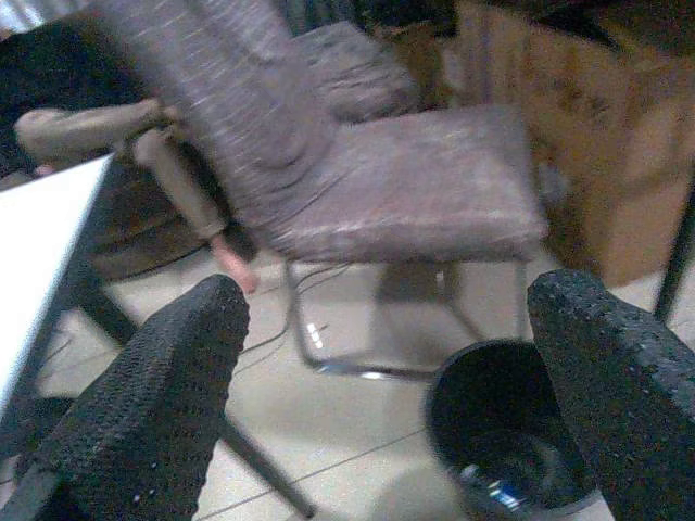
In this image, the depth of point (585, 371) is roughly 0.076m.
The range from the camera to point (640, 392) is 0.062m.
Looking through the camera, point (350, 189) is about 0.766m away.
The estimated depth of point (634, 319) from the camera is 0.070m.
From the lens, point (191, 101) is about 0.590m away.
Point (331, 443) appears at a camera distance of 0.857m.
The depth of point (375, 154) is 0.836m.
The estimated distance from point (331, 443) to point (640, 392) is 0.866m.
